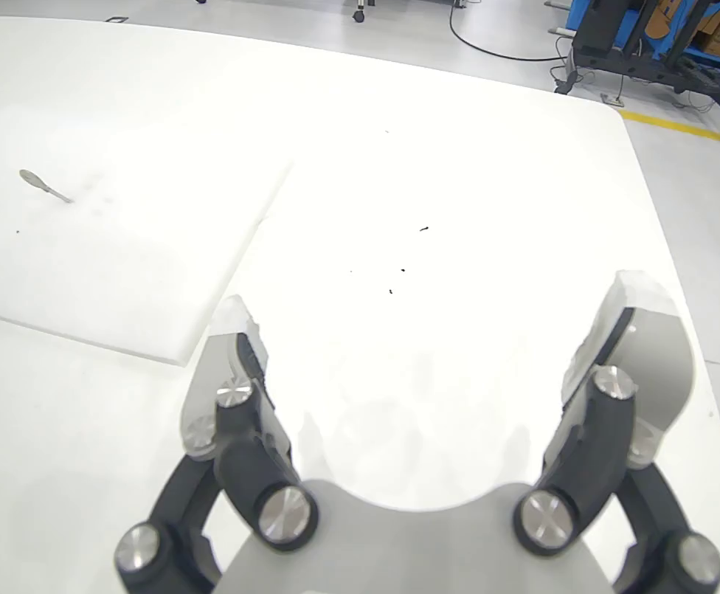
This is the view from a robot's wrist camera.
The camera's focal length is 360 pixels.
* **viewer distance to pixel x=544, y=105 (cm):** 37.2
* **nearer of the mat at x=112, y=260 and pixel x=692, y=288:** mat at x=112, y=260
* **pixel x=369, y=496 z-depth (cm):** 18.7
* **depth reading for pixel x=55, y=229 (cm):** 27.7
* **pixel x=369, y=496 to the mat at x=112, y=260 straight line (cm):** 23.3
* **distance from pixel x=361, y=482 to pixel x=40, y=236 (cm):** 29.0
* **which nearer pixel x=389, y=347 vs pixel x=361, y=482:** pixel x=361, y=482
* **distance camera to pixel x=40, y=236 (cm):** 27.3
